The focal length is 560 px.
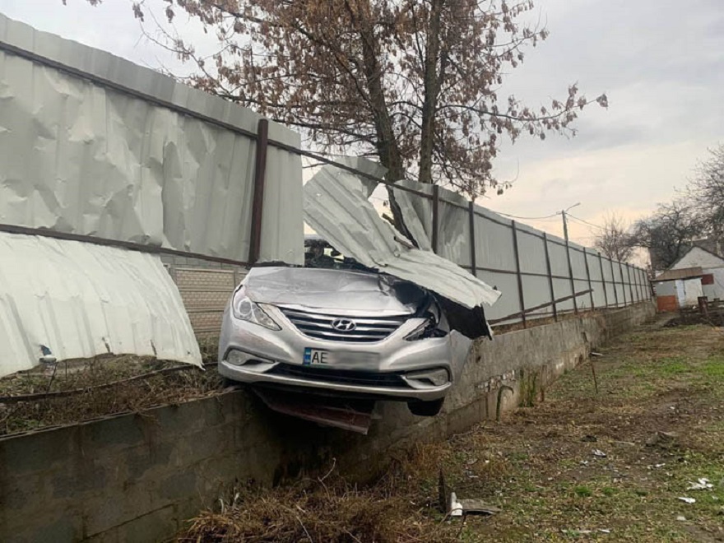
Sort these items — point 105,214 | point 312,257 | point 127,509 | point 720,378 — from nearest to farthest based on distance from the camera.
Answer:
point 127,509, point 105,214, point 312,257, point 720,378

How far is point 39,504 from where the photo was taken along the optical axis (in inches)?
103

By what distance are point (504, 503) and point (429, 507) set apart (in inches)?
23.4

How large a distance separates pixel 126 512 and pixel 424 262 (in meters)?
3.40

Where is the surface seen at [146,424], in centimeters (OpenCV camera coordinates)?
(-122, 86, 319)

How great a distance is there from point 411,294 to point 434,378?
0.81 meters

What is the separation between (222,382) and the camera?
13.6 ft

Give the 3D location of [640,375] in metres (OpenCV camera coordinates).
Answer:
(5.13, 1.92, 10.38)

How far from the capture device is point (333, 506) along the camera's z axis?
363 centimetres

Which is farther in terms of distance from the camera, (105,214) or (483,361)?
(483,361)

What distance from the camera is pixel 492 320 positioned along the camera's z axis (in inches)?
350

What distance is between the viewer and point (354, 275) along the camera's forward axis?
4.83m

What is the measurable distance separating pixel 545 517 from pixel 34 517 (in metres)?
3.18

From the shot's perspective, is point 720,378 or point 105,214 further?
point 720,378

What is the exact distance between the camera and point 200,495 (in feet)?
11.3

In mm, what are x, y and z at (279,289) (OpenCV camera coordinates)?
(-633, 136, 4316)

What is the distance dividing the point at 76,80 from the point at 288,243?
2.08 m

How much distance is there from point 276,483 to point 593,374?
7543mm

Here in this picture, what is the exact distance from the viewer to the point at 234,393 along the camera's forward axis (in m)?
3.86

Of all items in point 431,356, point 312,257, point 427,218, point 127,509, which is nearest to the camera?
point 127,509

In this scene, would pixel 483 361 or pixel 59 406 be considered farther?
pixel 483 361

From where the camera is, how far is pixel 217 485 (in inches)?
141

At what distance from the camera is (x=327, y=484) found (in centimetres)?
429
